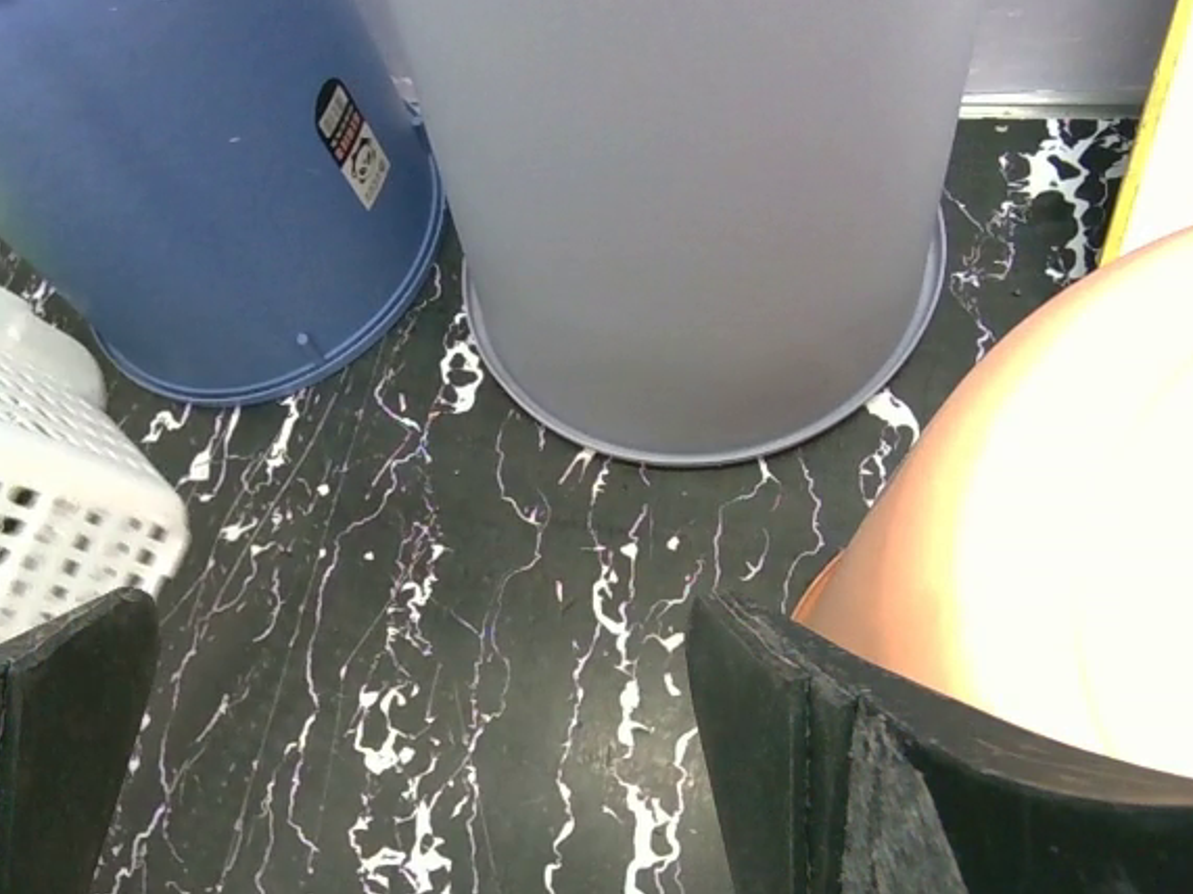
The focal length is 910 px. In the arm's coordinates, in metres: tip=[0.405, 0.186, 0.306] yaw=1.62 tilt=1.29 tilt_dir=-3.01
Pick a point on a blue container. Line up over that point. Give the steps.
Blue container: at (170, 132)
Where the gripper would land: (619, 782)
Gap right in the picture: about -0.141 m
Gap up in the picture: about 0.241 m
Picture right, in the arm's axes = (cos(yaw), sin(yaw)) = (cos(1.62), sin(1.62)) = (-0.049, 0.999)
Picture up, in the arm's axes = (-sin(yaw), cos(yaw)) = (-0.999, -0.049)
Move = gap right * picture right + gap up * picture up = -0.141 * (-0.049, 0.999) + 0.241 * (-0.999, -0.049) = (-0.234, -0.153) m
Target = tip + move = (0.405, 0.186) + (-0.234, -0.153) = (0.171, 0.033) m
Distance to move = sqrt((-0.234)^2 + (-0.153)^2) = 0.280 m
Already lined up (within 0.02 m)? 0.280 >= 0.02, so no
